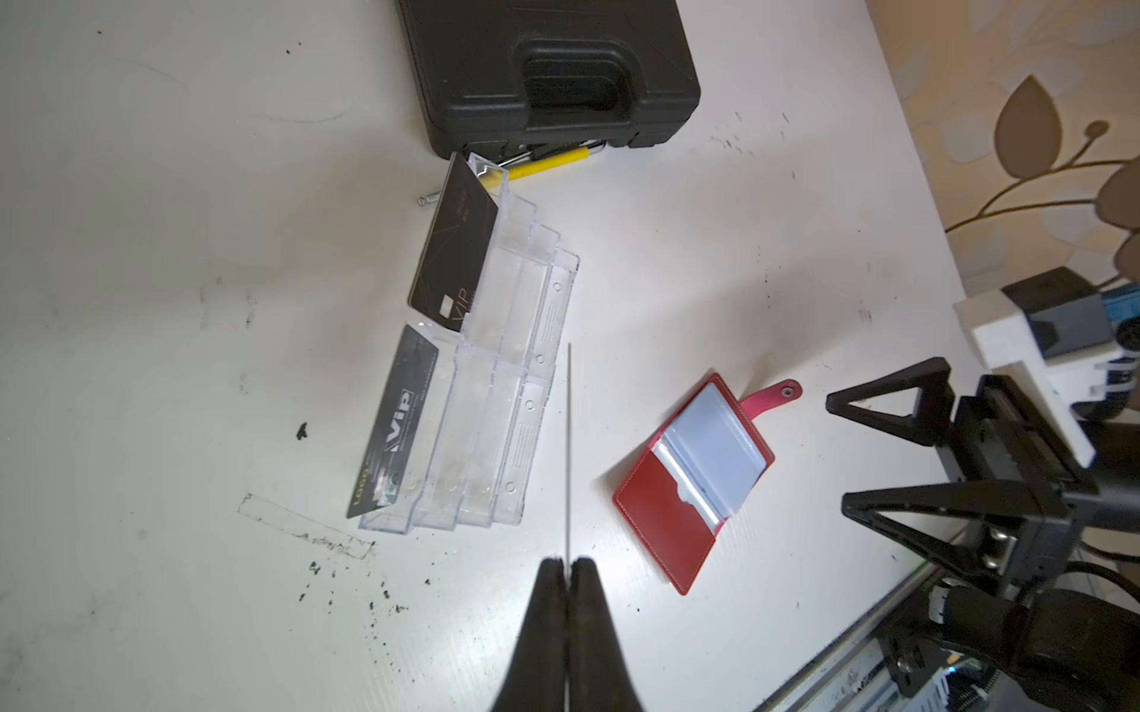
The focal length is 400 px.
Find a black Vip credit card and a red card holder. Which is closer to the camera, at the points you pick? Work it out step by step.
Black Vip credit card: pixel (445, 283), depth ≈ 22.2 cm
Red card holder: pixel (667, 523), depth ≈ 34.2 cm
Compare the depths: 22.2 < 34.2
Closer: black Vip credit card
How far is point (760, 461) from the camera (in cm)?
38.5
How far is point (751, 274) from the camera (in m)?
0.418
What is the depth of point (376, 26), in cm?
32.2
